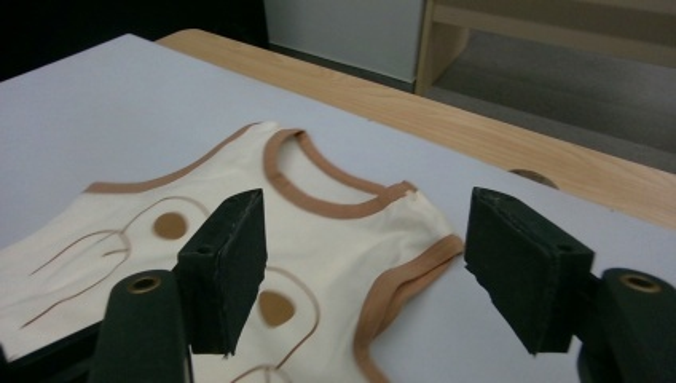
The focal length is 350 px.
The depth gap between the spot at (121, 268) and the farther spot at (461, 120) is 0.149 m.
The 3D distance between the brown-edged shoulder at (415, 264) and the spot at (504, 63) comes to 1.775 m.
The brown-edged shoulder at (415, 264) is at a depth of 0.216 m.
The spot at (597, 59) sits 1.682 m from the camera.
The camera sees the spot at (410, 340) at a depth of 0.186 m.
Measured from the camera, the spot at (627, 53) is 0.988 m away.
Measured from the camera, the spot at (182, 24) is 1.063 m away.
